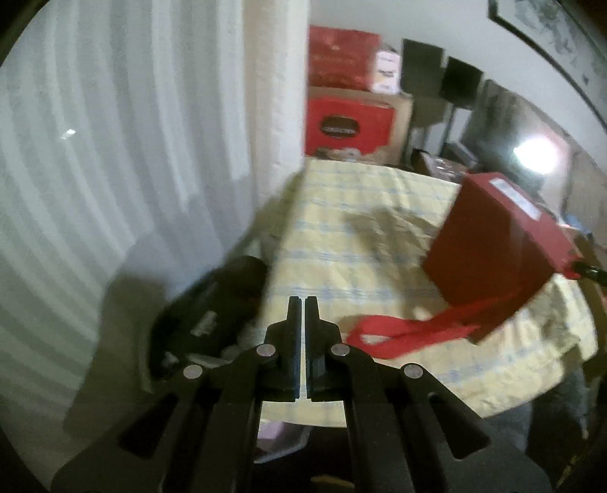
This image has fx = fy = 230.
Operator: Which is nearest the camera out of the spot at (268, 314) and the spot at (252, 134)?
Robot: Comparing how far the spot at (268, 314) and the spot at (252, 134) are from the camera, the nearer is the spot at (268, 314).
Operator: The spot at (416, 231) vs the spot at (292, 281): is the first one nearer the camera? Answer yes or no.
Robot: no
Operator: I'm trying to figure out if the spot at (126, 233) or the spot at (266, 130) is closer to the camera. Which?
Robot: Between the spot at (126, 233) and the spot at (266, 130), the lens is nearest to the spot at (126, 233).
